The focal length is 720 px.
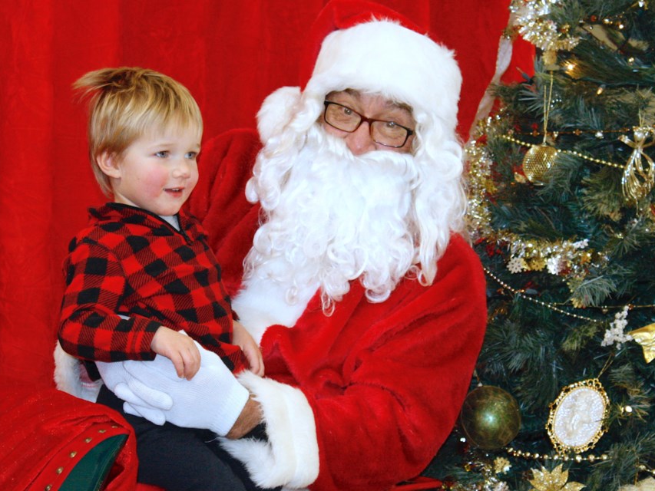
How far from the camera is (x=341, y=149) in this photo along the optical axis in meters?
2.11

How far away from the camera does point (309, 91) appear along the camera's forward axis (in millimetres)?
2129

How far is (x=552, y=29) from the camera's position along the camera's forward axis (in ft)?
7.18

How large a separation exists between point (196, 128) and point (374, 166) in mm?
576

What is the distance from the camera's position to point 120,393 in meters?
1.62

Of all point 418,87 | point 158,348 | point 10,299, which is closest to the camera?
point 158,348

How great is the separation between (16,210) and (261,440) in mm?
1284

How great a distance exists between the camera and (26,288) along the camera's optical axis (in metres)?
2.49

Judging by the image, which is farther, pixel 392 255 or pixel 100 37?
pixel 100 37

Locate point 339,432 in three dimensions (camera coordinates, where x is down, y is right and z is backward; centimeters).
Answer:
(47, 3, -180)

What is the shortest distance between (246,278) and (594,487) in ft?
4.17

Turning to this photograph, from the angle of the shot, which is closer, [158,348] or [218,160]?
[158,348]

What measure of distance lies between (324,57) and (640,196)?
1.03 m

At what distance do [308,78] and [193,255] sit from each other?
0.82m

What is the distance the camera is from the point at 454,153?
2.13 meters

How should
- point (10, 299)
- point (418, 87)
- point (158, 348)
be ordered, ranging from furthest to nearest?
point (10, 299) → point (418, 87) → point (158, 348)

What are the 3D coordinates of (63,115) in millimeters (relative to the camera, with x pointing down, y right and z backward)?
(-457, -927, -2547)

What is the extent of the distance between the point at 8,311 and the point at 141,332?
1227mm

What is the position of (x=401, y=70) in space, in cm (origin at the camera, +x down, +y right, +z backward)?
(-49, 21, -202)

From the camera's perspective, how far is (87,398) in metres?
1.99

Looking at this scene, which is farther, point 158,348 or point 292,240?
point 292,240

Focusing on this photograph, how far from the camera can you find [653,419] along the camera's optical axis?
2.31 m

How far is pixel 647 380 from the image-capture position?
2.31 metres
